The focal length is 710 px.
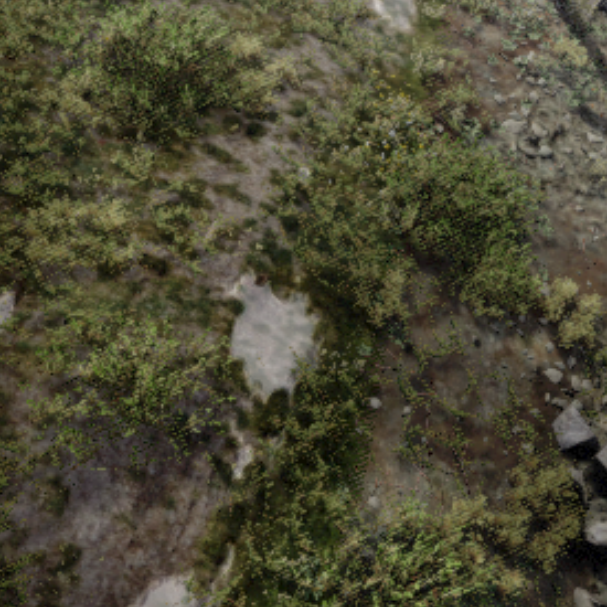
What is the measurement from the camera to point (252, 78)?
8129mm

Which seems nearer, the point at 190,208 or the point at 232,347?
the point at 232,347

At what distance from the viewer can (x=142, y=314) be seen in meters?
6.55

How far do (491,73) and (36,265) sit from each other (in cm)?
643

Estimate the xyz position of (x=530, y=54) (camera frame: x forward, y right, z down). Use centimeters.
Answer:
(998, 346, -382)

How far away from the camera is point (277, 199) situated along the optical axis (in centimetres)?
722

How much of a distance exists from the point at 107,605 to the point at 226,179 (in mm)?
3860

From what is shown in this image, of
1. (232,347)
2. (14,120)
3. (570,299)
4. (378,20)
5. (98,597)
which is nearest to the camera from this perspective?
(98,597)

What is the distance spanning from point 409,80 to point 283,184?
8.86ft

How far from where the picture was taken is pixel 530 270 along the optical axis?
7.98 m

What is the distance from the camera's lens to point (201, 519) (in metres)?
5.87

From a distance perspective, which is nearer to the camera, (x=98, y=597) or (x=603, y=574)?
(x=98, y=597)

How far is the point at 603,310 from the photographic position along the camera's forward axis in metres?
7.96

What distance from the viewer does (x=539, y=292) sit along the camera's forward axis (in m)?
7.86

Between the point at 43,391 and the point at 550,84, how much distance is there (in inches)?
302

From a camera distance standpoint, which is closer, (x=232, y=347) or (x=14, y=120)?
(x=232, y=347)

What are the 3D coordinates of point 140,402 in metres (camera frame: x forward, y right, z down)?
(6.19, -1.23, 0.74)

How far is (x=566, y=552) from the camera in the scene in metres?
6.24

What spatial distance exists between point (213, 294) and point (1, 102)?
8.98 feet

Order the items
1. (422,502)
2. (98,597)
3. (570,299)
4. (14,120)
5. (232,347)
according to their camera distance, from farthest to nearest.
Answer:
(570,299) → (14,120) → (232,347) → (422,502) → (98,597)

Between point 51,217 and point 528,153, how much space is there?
5.68 meters

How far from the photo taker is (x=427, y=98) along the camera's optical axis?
29.3 ft

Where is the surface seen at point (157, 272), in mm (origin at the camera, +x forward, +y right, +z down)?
(6775, -1244, -328)
